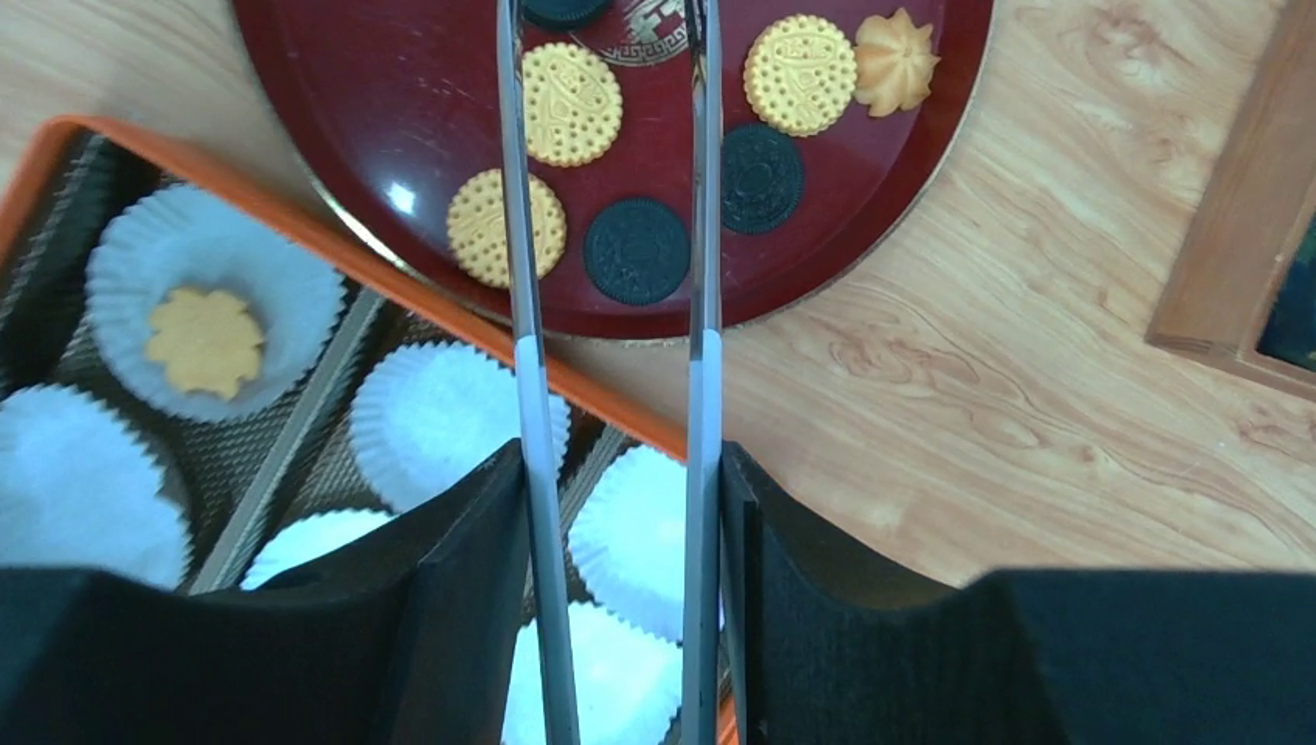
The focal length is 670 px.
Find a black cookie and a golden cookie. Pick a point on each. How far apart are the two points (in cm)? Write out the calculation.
Black cookie: at (637, 239), depth ≈ 28.1 cm
Golden cookie: at (573, 92), depth ≈ 26.8 cm
Gap across the image ≈ 6.3 cm
Depth gap = 28.1 - 26.8 = 1.3 cm
Total distance = √(gap across the image² + depth gap²) = √(6.3² + 1.3²) = 6.4 cm
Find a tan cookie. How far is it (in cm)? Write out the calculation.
Position in the image: (207, 340)
Opposite edges: (155, 335), (259, 350)
Size in the image = √((259 - 155)² + (350 - 335)²) = 105 px
Physical size ≈ 3.9 cm
Distance from the camera = focal length · physical size / size in the image = 670 · 3.9 / 105 = 24.9 cm
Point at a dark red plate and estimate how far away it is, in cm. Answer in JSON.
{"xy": [376, 70], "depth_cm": 26.5}
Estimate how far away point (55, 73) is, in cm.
25.3
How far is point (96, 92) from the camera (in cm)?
25.6
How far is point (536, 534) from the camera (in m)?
0.13
